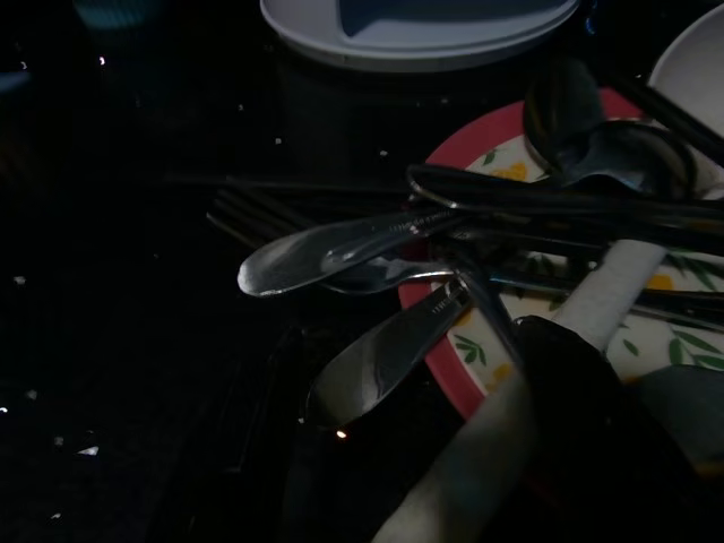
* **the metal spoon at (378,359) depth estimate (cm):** 13.9
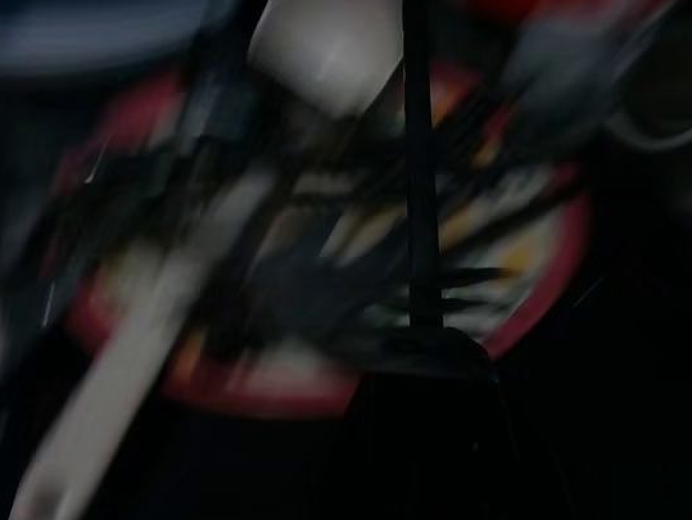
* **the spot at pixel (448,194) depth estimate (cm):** 22.0
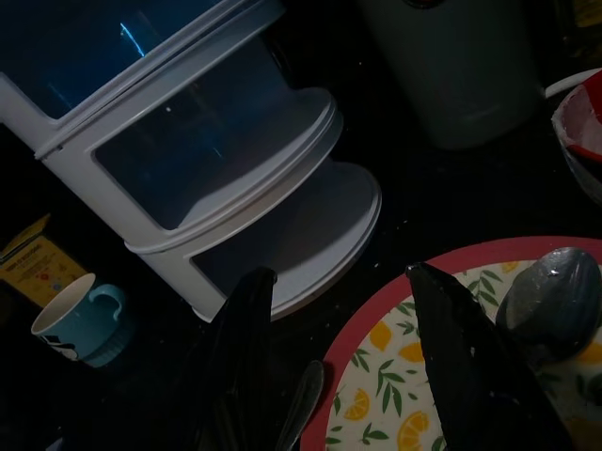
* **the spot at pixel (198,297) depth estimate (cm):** 33.0
